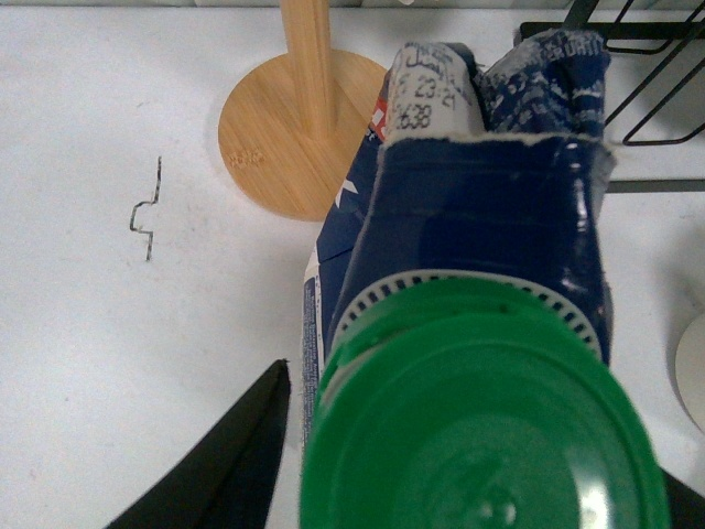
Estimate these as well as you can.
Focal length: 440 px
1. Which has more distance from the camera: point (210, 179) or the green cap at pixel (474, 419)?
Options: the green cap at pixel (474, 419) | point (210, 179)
point (210, 179)
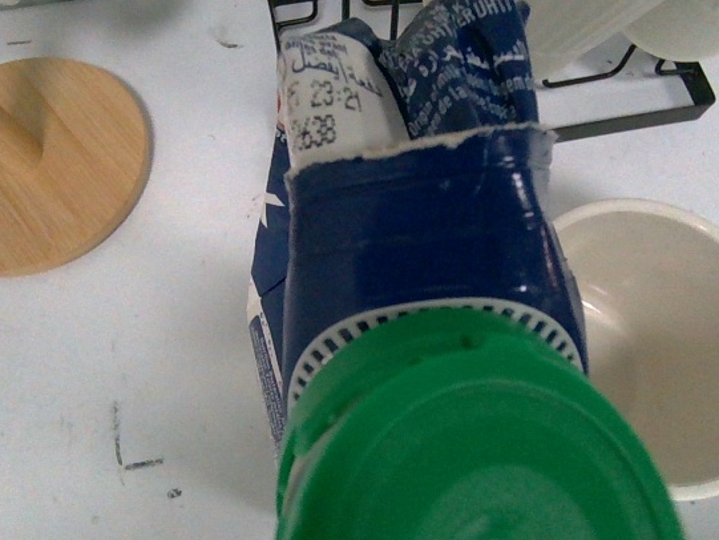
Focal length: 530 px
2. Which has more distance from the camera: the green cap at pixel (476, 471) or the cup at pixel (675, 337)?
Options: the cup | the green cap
the cup
